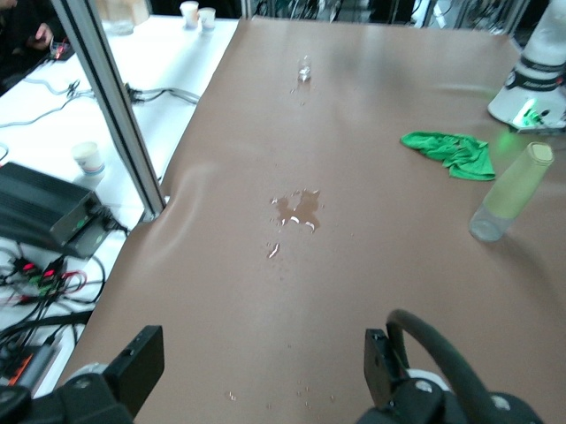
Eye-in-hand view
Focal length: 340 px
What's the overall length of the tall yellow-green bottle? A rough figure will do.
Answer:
24cm
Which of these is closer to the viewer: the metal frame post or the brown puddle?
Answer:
the metal frame post
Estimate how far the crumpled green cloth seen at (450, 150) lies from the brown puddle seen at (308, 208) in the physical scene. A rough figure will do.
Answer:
44cm
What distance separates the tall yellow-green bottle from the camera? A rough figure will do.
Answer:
67cm
